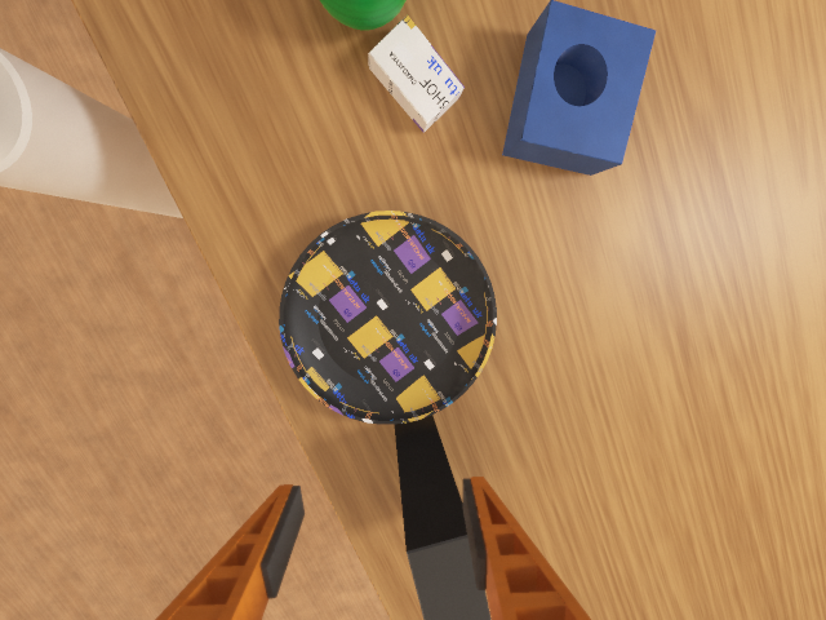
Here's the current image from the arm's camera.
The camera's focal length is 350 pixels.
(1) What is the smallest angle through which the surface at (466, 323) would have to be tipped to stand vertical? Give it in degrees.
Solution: 68
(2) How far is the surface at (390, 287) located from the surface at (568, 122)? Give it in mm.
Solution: 171
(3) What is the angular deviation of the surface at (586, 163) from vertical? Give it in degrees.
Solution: 1
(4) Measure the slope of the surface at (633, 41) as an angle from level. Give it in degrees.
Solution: 0
